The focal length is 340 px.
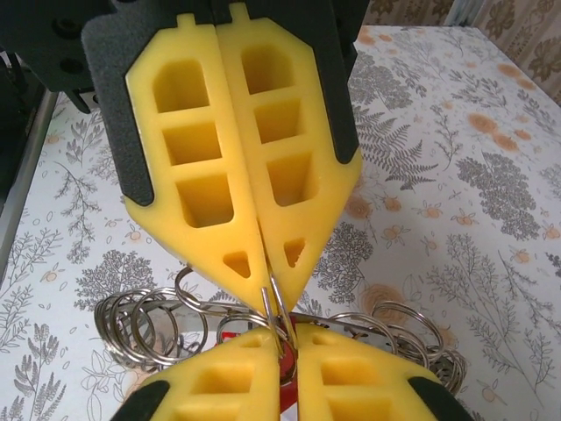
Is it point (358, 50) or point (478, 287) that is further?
point (358, 50)

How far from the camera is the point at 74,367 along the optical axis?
24.3 cm

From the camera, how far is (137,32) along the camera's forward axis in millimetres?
69

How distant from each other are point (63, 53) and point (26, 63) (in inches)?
0.40

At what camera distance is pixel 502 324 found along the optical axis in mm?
295

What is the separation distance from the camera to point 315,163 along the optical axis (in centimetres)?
7.4

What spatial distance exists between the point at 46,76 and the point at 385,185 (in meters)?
0.34

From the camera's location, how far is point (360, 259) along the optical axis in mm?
321

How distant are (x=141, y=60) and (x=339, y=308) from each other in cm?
26.1

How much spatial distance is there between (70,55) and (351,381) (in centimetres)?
10.9

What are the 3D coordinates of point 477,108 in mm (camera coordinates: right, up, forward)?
(281, 148, 491)

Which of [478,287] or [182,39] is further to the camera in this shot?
[478,287]

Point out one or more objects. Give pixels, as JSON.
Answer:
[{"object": "keyring", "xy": [141, 325]}, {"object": "red tag", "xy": [225, 336]}]

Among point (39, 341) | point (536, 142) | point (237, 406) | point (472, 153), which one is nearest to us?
point (237, 406)

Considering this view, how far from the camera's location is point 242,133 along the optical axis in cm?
7.1

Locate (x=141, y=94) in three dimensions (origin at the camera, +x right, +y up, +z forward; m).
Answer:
(-0.028, 0.023, 0.068)

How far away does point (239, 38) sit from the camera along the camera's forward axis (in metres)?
0.07

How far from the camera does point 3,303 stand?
26.4cm
